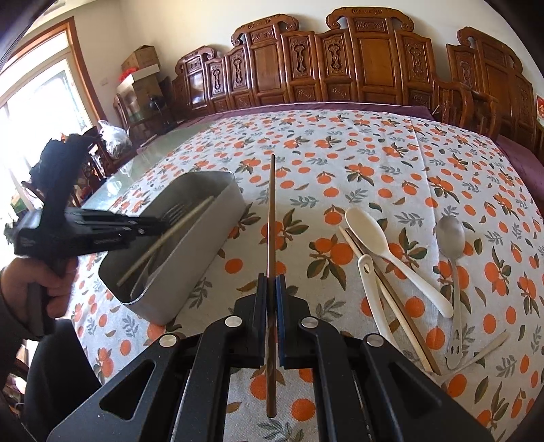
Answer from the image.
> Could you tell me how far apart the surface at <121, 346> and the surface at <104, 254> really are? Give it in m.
Around 0.217 m.
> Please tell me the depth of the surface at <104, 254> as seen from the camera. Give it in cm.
It's about 31.0 cm away.
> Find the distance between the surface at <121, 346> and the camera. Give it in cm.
Somewhere near 17.4 cm.
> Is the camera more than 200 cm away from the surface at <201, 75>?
no
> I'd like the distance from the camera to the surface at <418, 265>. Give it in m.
Close to 0.170 m.
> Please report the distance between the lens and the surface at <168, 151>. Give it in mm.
The depth is 642 mm.
